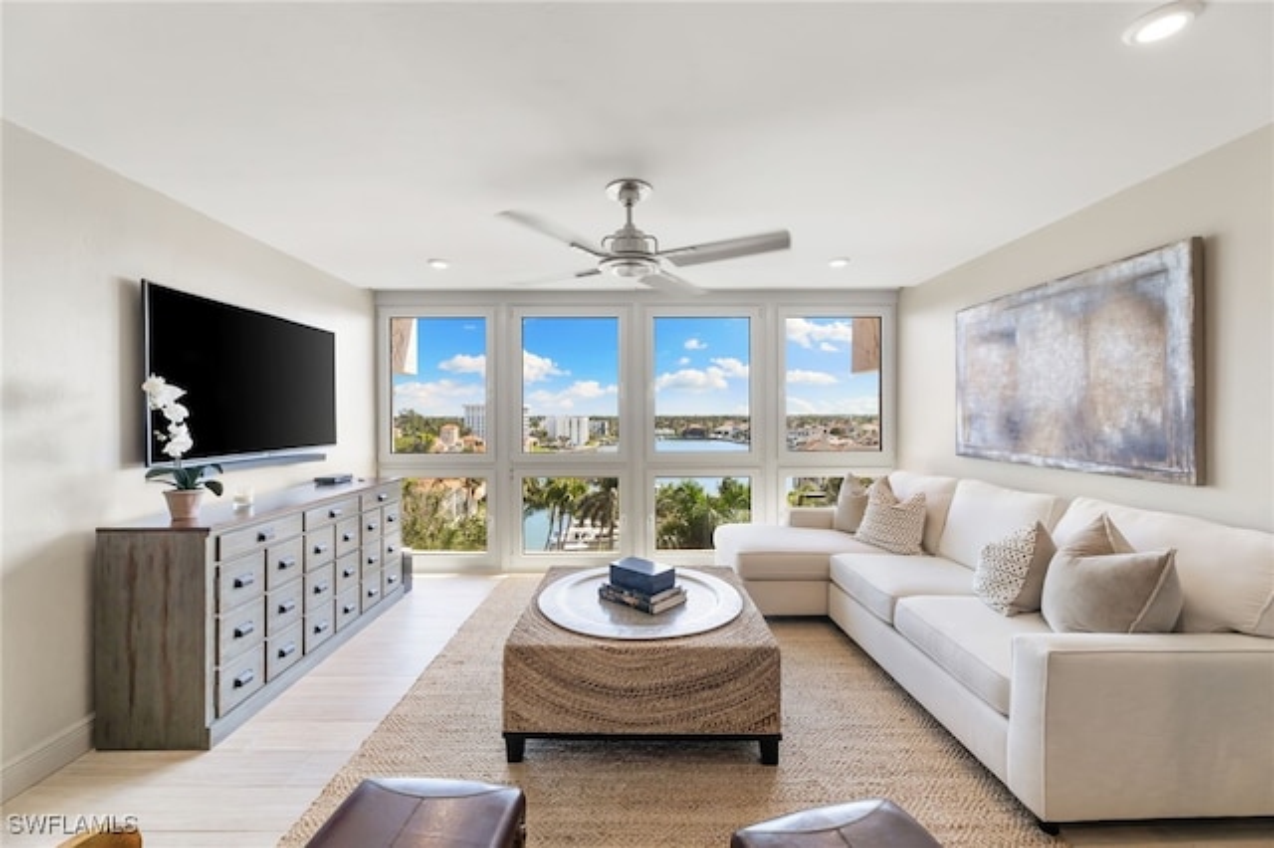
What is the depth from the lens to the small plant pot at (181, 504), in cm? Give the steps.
Edges: (163, 495), (203, 495)
Actual span across the view ~ 17.2 cm
Apparent span = 203 - 163 = 40 px
Focal length ~ 570 px
Depth = focal length * actual span / apparent span = 570 * 17.2 / 40 = 245.1 cm
